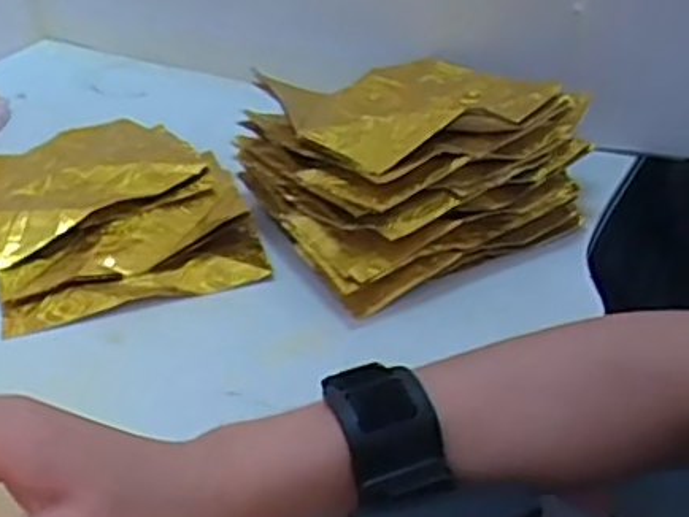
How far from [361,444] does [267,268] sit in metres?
0.190

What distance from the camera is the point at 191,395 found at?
42.4 centimetres

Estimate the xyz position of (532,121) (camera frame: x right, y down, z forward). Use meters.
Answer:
(0.109, -0.079, 0.519)

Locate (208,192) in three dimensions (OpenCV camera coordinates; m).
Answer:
(-0.086, -0.042, 0.562)

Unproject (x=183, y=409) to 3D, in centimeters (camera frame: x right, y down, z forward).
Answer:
(-7.6, 7.2, 42.1)

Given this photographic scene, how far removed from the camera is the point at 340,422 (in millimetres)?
332

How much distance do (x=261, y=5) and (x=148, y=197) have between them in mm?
203

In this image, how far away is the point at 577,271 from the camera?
19.77 inches

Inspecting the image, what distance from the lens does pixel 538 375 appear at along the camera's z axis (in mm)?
352

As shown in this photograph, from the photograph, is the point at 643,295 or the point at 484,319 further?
the point at 643,295

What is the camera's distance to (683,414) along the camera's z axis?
0.353 m

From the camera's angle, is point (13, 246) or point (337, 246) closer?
point (337, 246)

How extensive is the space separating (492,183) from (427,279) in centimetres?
6.6

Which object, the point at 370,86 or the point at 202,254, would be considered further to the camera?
the point at 370,86

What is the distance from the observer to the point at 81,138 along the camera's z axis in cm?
64.0

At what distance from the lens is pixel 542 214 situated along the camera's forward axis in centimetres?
49.6

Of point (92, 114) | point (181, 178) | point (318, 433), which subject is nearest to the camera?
point (318, 433)

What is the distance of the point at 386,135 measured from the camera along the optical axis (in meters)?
0.484

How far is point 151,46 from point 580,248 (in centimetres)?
47.0

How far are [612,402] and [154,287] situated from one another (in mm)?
262

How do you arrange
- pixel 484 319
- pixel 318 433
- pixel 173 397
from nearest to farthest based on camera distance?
pixel 318 433 < pixel 173 397 < pixel 484 319

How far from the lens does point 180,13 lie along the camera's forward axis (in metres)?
0.737

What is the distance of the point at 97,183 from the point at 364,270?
0.210 metres
